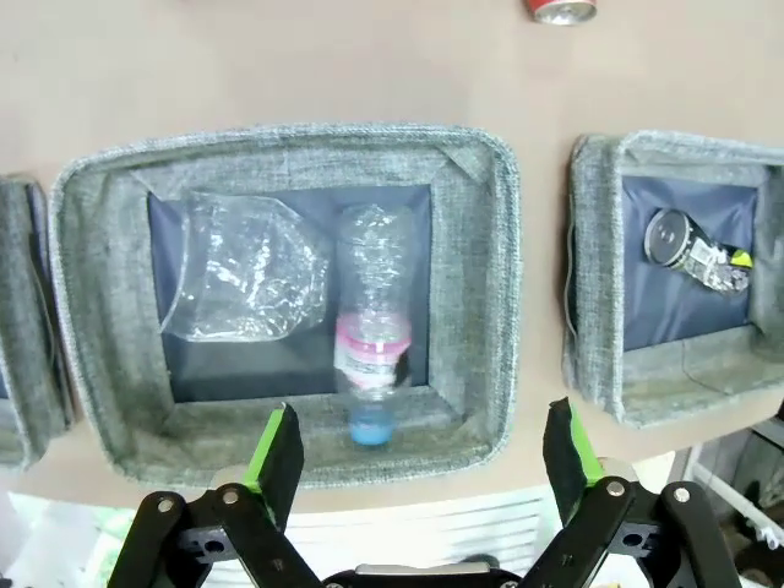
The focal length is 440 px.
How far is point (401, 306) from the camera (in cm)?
30.6
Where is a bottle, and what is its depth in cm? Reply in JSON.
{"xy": [376, 233], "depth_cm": 31.3}
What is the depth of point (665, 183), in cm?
33.3
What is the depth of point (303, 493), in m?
0.362
